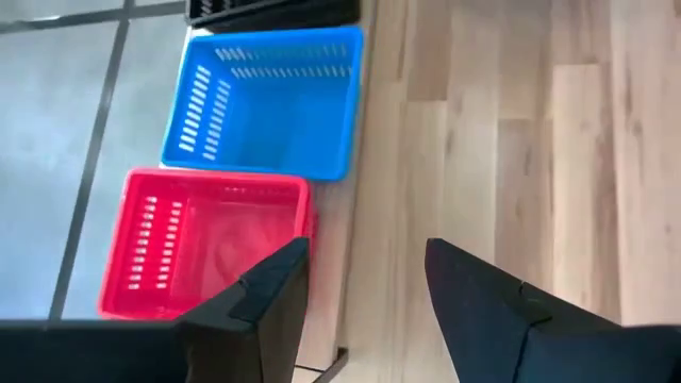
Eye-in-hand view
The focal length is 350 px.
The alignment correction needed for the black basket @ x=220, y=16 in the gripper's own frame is 127 millimeters to the left and 104 millimeters up.
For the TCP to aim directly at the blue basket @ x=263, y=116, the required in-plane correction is 88 millimeters to the left and 13 millimeters up.
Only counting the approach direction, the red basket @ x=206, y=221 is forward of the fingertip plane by 194 millimeters.
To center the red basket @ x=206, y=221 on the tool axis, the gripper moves 137 millimeters to the left and 77 millimeters down.
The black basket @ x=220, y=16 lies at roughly 324 millimeters from the camera.
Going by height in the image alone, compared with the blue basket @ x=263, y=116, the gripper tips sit lower.
